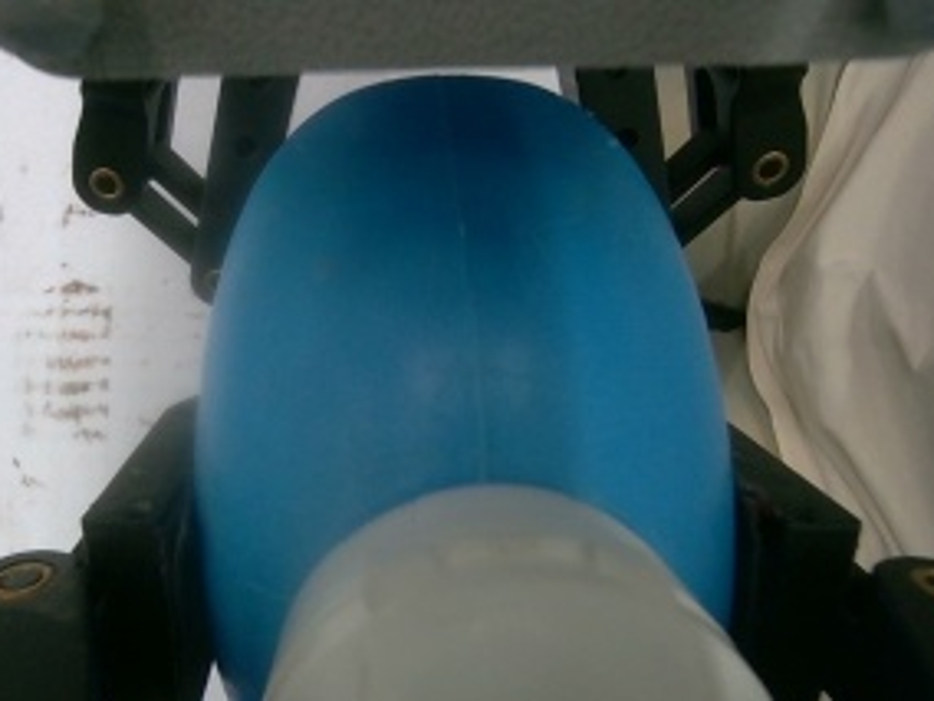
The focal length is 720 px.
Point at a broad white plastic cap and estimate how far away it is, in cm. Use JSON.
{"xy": [508, 659], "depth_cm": 5.1}
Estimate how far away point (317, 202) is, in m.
0.077
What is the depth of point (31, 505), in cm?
32.9
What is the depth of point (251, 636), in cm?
7.3
